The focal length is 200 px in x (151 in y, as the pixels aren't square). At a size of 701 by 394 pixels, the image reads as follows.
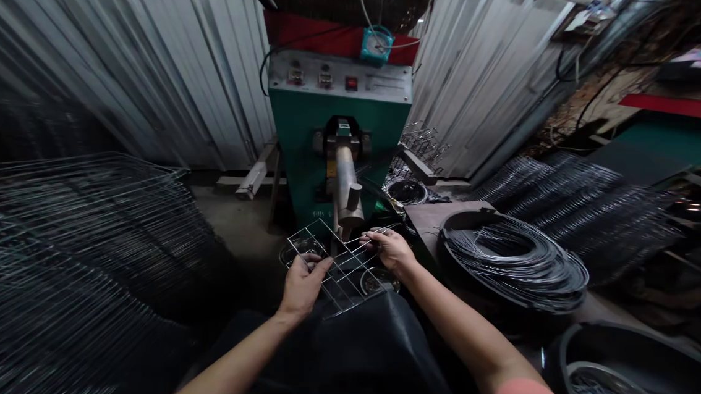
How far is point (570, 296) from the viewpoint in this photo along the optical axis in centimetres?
46.7

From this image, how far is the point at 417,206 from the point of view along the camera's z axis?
2.858 ft

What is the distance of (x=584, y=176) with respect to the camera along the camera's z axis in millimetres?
978

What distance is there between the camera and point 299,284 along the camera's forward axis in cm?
31.5

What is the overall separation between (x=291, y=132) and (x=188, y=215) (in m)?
0.391

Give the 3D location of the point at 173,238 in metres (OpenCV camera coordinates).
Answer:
(-0.451, 0.140, 0.550)

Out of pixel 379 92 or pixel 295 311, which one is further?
pixel 379 92

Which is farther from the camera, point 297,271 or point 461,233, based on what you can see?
point 461,233

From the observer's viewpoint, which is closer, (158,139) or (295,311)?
(295,311)

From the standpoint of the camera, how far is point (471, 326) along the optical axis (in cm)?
26.6

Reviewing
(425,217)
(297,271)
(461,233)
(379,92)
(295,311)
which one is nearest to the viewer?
(295,311)

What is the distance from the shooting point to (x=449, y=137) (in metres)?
1.292

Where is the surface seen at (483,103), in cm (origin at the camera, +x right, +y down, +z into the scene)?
(81.5, -75.5, 110.7)

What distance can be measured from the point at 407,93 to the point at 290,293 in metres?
0.623

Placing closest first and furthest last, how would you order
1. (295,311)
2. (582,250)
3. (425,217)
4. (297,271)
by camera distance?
(295,311) < (297,271) < (425,217) < (582,250)

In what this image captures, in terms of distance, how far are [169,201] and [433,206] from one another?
0.883 metres

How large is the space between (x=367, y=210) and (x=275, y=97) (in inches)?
23.47

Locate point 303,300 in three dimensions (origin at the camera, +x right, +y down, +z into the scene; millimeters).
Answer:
(-66, 199, 298)

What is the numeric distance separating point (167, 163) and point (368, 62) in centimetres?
160.9

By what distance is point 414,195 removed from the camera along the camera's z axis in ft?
3.760

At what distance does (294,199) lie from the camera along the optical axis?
803 mm

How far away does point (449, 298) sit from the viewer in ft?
0.957

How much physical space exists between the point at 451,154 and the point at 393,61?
1.136 metres
